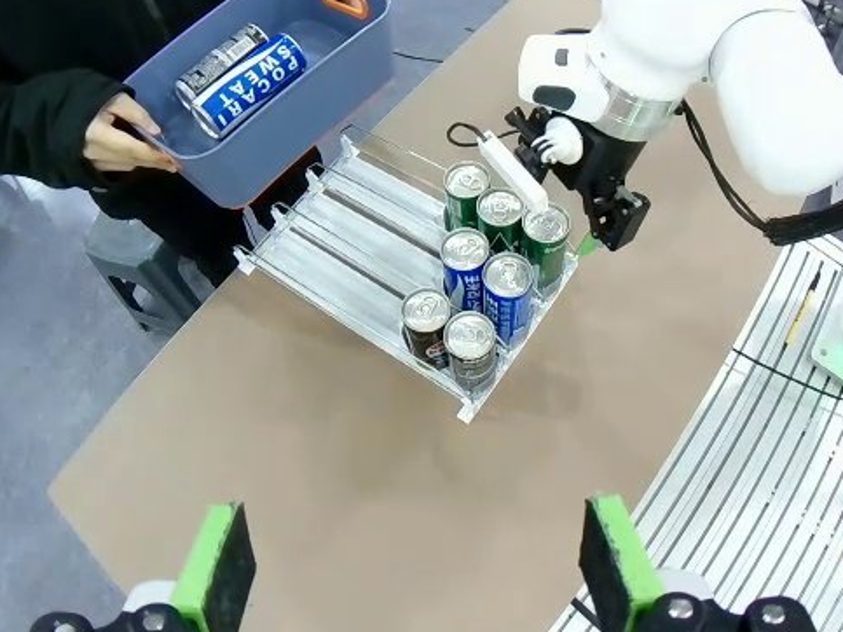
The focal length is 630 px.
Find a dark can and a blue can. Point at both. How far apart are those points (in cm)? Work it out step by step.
Dark can: pixel (472, 337), depth ≈ 62.2 cm
Blue can: pixel (262, 75), depth ≈ 63.1 cm
Gap in the image plane ≈ 35.7 cm
Depth gap = 63.1 − 62.2 = 0.9 cm
Straight-line distance = √(gap in the image plane² + depth gap²) = √(35.7² + 0.9²) = 35.7 cm
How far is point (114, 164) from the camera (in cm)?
58.8
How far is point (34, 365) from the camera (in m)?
1.844
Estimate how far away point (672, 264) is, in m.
0.768
